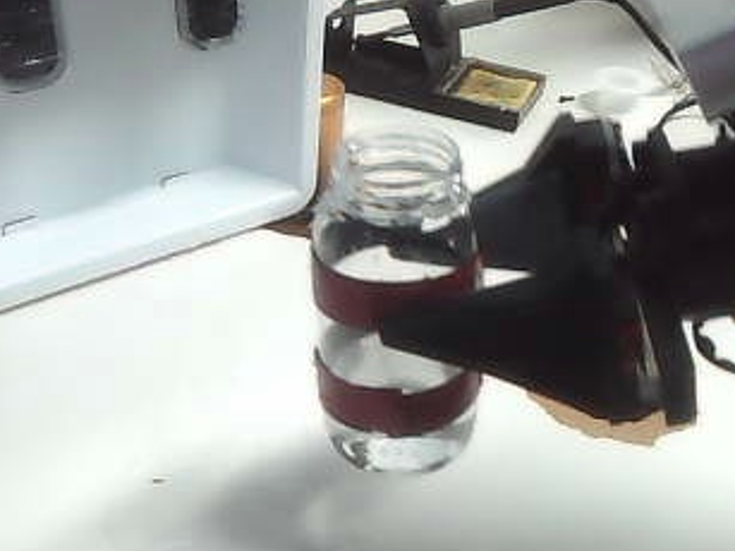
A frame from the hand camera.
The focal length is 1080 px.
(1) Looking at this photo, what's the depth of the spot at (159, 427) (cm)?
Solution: 53.0 cm
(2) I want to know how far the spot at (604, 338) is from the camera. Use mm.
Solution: 348 mm
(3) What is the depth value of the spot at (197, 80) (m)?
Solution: 0.651 m
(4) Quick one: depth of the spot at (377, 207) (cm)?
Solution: 36.6 cm
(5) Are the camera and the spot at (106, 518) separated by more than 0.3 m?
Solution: yes
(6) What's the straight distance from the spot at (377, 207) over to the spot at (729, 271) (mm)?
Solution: 115 mm
